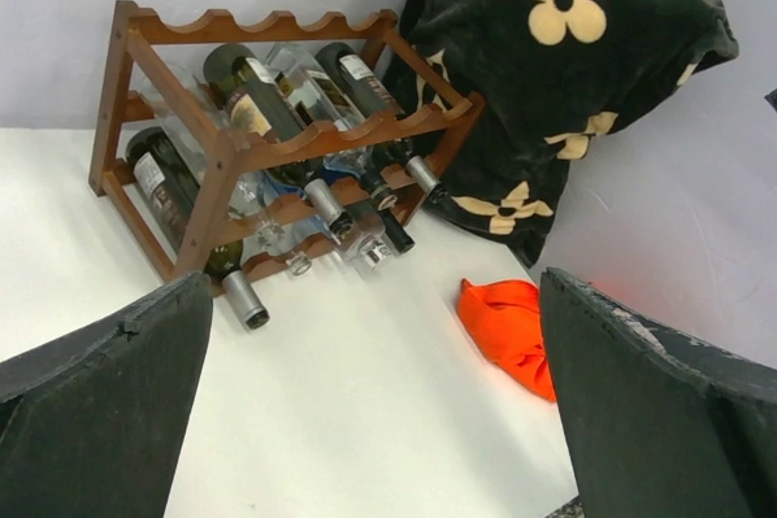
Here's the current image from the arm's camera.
(1) How deep is the reddish-brown rack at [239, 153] relative to the fingertips, in the gripper's pointing direction? In centimeters, please.
Solution: About 27.5 cm.
(2) Side offset from my fingertips to the reddish-brown rack? In centimeters, please.
Solution: 12.1 cm to the left.
